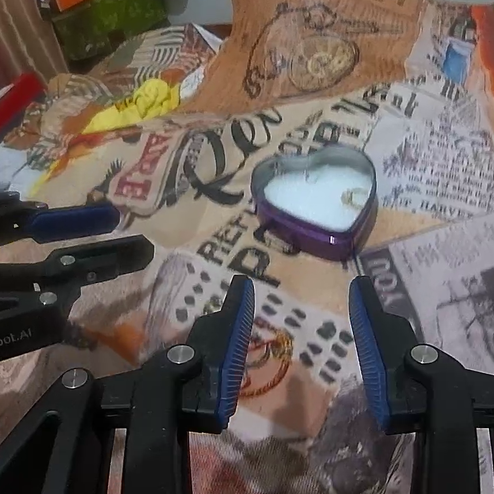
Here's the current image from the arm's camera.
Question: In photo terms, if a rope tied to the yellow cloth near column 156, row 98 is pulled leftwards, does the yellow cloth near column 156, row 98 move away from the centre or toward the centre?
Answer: Away from the centre.

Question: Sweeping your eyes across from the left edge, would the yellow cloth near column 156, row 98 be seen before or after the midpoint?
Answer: Before.

